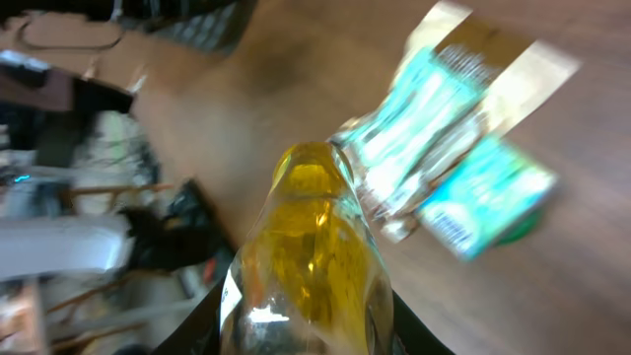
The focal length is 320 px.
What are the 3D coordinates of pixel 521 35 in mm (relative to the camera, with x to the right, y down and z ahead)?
(202, -136, 306)

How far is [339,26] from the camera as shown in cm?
45.2

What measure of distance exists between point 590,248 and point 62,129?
3.510 meters

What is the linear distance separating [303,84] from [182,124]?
348mm

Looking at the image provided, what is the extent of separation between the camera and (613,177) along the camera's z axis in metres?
0.255

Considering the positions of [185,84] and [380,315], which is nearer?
[380,315]

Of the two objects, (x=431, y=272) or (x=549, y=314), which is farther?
(x=431, y=272)

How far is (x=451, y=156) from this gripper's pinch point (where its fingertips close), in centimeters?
26.8

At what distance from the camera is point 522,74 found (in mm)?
301

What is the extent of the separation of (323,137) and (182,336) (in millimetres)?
393

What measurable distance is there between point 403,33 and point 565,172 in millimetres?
232

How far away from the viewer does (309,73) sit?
0.479 meters

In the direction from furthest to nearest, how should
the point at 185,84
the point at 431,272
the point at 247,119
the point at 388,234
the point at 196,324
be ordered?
the point at 185,84, the point at 247,119, the point at 388,234, the point at 431,272, the point at 196,324

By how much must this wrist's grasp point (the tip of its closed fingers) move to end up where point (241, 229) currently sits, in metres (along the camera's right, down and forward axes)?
(-0.120, 0.055, 0.444)

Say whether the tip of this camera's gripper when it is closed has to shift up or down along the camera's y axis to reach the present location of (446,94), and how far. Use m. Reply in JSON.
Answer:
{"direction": "up", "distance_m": 0.112}

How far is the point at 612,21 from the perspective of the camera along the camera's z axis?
10.49 inches

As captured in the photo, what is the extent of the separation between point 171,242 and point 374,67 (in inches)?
14.76

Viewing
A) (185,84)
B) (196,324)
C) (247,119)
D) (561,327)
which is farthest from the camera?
(185,84)

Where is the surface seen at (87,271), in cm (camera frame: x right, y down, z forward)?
(-28.7, 12.2, 40.3)

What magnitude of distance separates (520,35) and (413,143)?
0.476 ft

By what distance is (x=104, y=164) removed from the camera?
2.973 meters

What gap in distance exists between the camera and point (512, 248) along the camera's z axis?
29.3 centimetres

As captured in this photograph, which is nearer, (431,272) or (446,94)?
(446,94)

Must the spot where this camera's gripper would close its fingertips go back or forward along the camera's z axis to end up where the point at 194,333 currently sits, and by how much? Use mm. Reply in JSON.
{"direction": "back", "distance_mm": 24}

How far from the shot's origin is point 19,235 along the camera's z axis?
0.347 meters

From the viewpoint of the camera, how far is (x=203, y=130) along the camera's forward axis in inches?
25.44

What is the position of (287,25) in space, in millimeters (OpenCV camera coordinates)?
(-41, -247, 521)
